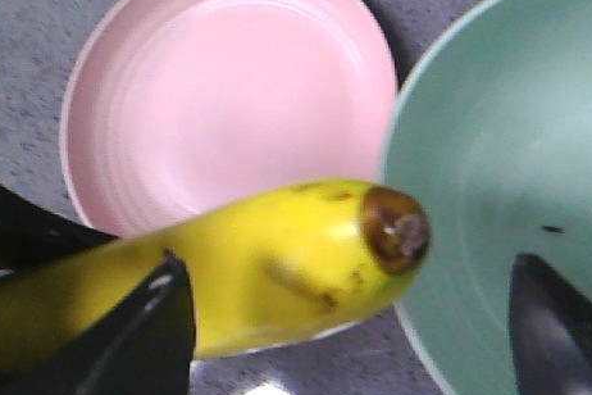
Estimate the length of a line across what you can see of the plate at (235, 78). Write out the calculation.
True span ≈ 19.1 cm
Opposite edges: (62, 118), (386, 43)
Apparent span = sqrt((386 - 62)^2 + (118 - 43)^2) = 333 px
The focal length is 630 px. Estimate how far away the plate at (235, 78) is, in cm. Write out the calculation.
Distance from the camera = focal length * true span / apparent span = 630 * 19.1 / 333 = 36.1 cm
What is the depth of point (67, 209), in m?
0.371
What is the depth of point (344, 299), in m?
0.134
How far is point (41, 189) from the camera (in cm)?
37.8
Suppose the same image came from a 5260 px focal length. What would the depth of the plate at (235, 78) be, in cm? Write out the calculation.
Distance from the camera = focal length * true span / apparent span = 5260 * 19.1 / 333 = 301.7 cm
